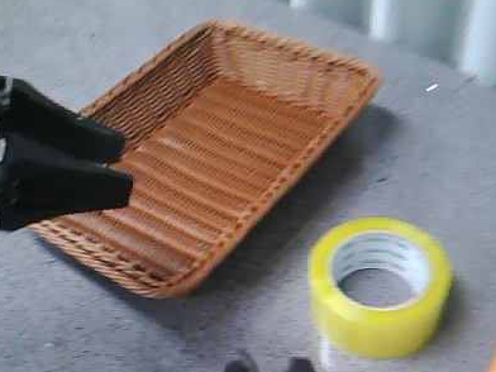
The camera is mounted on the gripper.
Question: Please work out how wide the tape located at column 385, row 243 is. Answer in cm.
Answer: 10.7 centimeters

